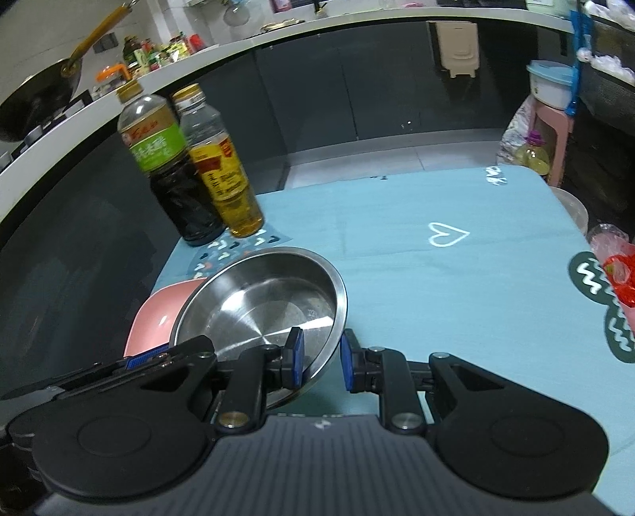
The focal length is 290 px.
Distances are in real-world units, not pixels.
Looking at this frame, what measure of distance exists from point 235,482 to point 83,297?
17.62 inches

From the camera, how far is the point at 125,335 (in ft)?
1.33

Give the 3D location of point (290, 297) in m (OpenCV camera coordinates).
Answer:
(-0.019, 0.022, 0.190)

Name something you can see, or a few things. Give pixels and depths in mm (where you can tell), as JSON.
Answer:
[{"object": "red plastic bag", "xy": [619, 278]}, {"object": "clear tub", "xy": [572, 203]}, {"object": "steel bowl", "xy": [269, 305], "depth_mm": 192}, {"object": "blue tablecloth", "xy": [456, 285], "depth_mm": 257}]

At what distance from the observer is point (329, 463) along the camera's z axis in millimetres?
45

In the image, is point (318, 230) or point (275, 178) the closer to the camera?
point (318, 230)

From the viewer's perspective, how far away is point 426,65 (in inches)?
41.14

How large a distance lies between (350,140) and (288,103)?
0.36m

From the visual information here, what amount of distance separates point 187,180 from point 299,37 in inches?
43.64

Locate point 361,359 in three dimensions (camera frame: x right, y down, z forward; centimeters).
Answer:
(1.5, 3.3, 10.0)

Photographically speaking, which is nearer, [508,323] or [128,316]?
[508,323]

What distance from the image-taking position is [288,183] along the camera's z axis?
55.76 inches

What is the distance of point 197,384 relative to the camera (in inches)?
2.73

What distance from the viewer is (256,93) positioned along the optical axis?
108.2cm

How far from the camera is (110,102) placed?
0.35m

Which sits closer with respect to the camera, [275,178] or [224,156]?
[224,156]

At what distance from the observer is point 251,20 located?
49.52 inches

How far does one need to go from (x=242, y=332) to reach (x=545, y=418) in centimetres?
17.3
